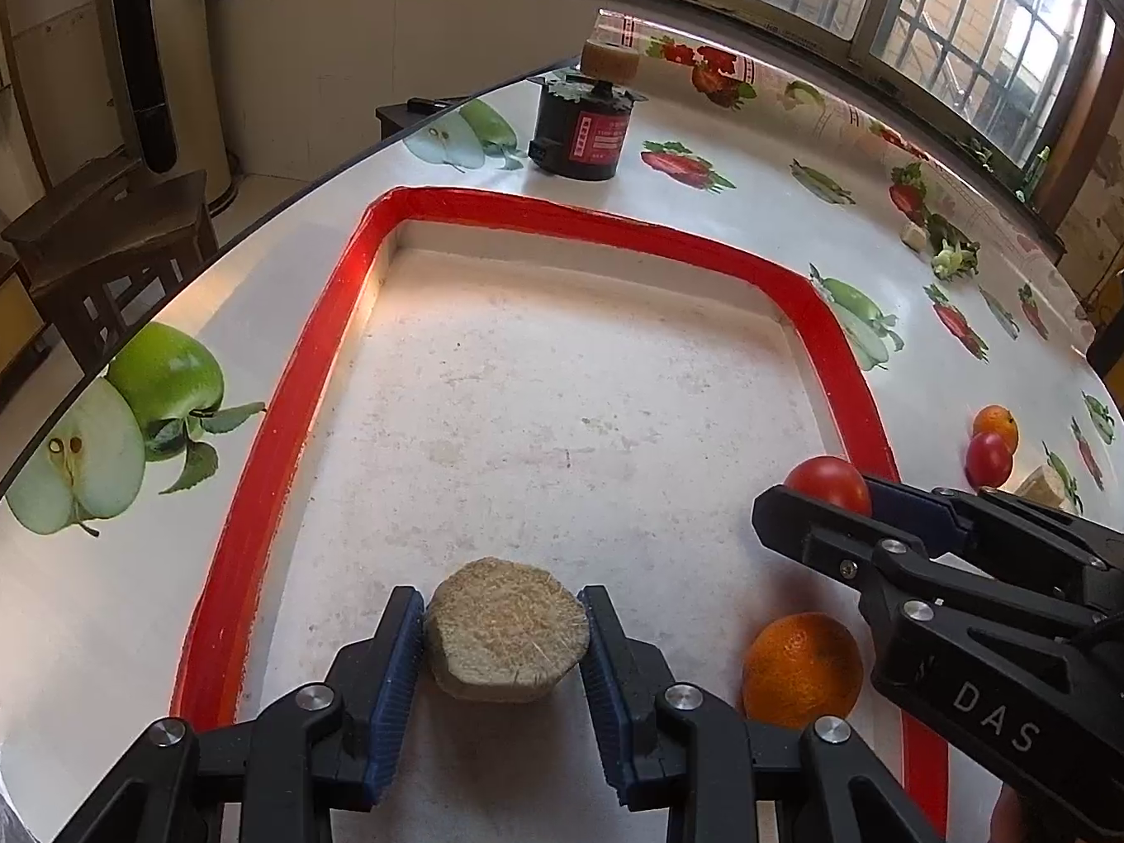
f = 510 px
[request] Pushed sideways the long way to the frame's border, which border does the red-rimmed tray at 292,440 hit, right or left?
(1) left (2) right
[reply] (2)
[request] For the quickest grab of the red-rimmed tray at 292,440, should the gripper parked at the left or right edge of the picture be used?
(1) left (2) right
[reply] (1)
